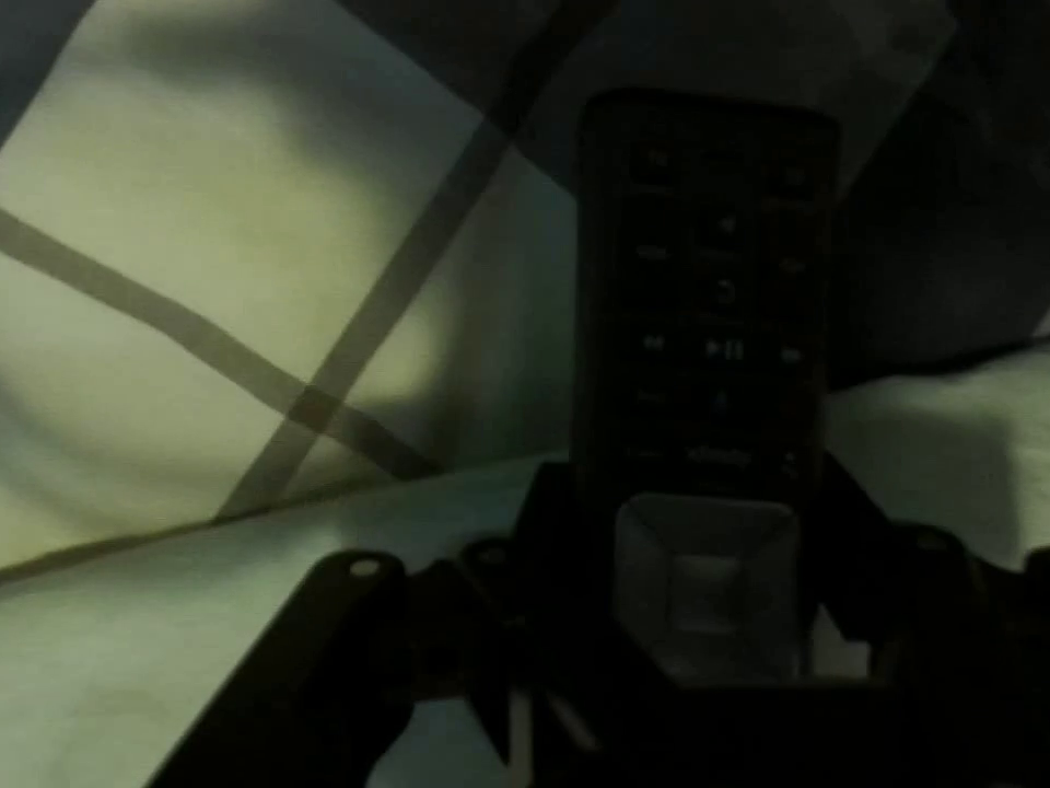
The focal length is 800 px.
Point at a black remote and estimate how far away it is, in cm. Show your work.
Pixel: (706, 171)
Opposite edges: (576, 381), (823, 395)
Apparent span = √((823 - 576)² + (395 - 381)²) = 247 px
Actual span ≈ 4.3 cm
Depth = focal length × actual span / apparent span = 800 × 4.3 / 247 = 13.9 cm
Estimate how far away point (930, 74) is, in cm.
19.1
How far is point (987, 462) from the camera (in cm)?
17.3
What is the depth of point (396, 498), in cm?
17.7
